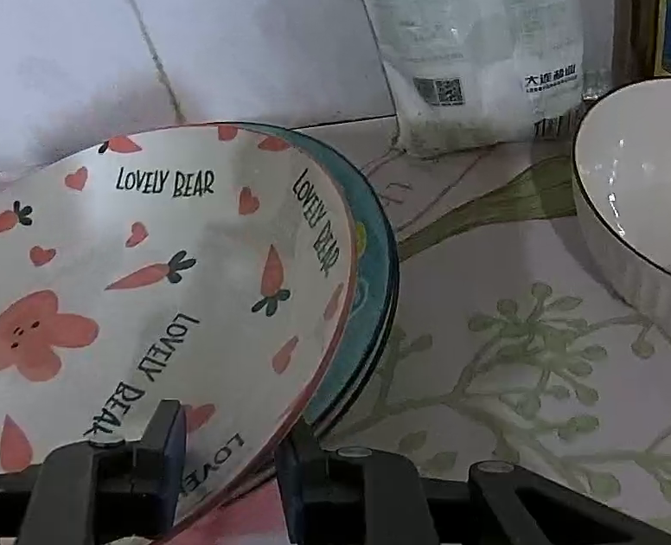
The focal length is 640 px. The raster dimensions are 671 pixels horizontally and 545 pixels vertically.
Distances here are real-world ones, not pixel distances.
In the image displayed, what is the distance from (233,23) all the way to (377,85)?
0.084 m

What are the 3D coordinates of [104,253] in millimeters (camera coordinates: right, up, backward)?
(-85, 7, -227)

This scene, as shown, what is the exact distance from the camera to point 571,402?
22.3cm

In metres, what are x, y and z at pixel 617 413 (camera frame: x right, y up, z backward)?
(0.105, -0.050, -0.217)

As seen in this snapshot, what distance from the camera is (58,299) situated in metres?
0.216

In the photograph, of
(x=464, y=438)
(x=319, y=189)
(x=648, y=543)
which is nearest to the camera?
(x=648, y=543)

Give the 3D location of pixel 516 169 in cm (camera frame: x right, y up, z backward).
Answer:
(8.8, 4.9, -30.0)

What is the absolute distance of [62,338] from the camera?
0.202 metres

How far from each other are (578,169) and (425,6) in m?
0.096

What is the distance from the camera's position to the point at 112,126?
1.221 ft

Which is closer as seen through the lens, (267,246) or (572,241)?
(267,246)

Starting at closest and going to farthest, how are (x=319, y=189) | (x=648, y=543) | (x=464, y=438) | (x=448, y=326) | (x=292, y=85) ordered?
1. (x=648, y=543)
2. (x=319, y=189)
3. (x=464, y=438)
4. (x=448, y=326)
5. (x=292, y=85)

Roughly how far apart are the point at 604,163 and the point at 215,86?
0.215 meters

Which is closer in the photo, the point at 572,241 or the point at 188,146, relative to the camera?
the point at 188,146

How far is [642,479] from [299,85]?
0.261 meters

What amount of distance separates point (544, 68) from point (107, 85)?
240 mm

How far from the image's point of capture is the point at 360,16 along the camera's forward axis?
1.026ft

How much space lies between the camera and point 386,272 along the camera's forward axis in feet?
0.704

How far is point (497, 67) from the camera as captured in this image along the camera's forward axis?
0.274 m

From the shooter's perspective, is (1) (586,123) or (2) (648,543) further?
(1) (586,123)

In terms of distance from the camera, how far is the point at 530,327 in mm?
247

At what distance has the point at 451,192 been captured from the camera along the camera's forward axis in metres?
0.300

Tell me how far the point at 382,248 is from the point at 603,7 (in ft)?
0.602
